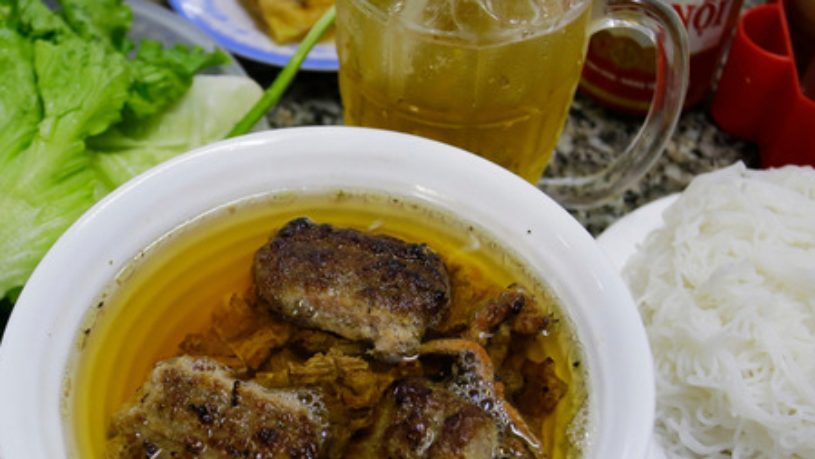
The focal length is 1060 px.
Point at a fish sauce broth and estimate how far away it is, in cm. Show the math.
Location: (195, 305)
Edges: (75, 378), (583, 392)
Apparent size = √((583 − 75)² + (392 − 378)²) = 508 px
Real size ≈ 14.5 cm
Depth = focal length × real size / apparent size = 1060 × 14.5 / 508 = 30.3 cm
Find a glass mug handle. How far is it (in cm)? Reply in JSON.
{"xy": [661, 107], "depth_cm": 36.2}
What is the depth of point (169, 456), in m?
0.267
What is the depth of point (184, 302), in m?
0.315
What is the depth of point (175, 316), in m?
0.313
